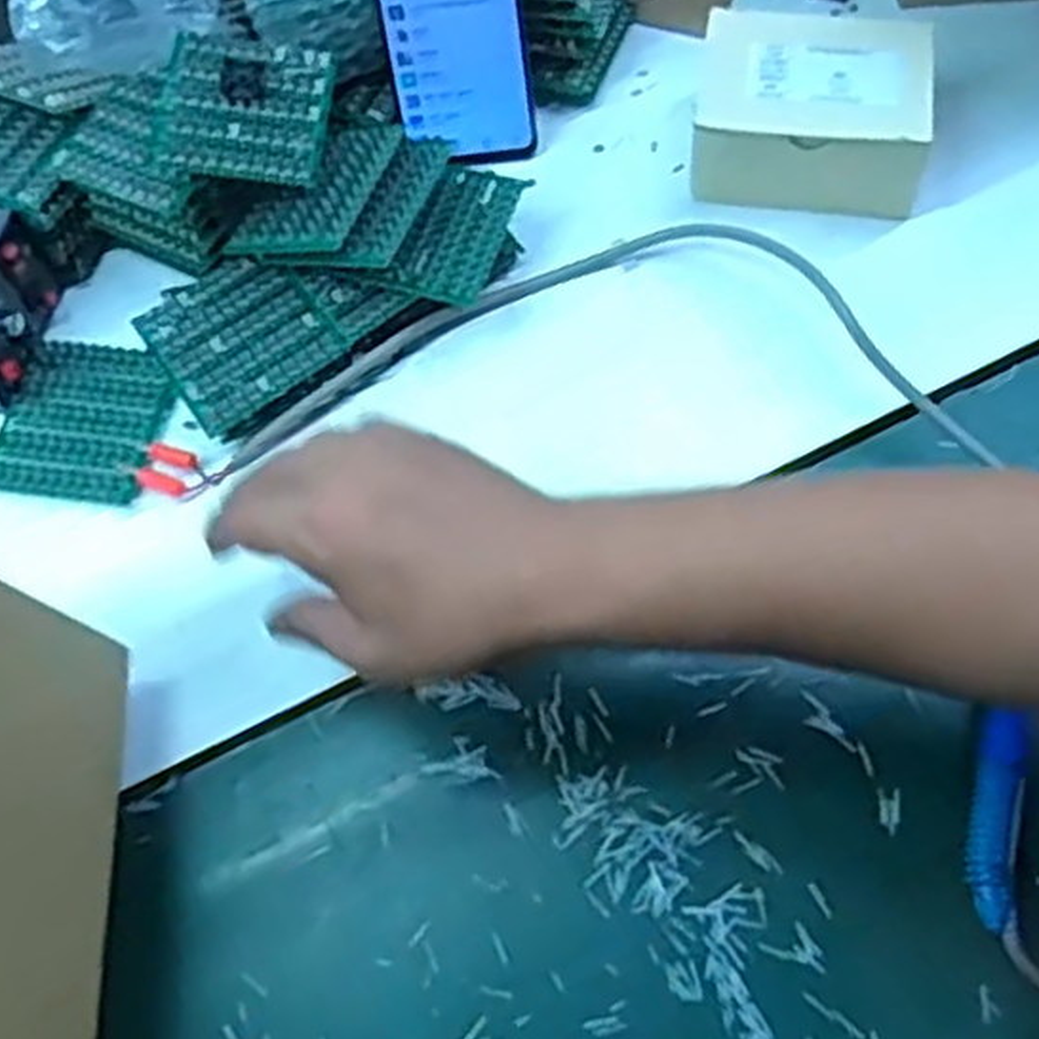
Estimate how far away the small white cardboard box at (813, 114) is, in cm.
65.6
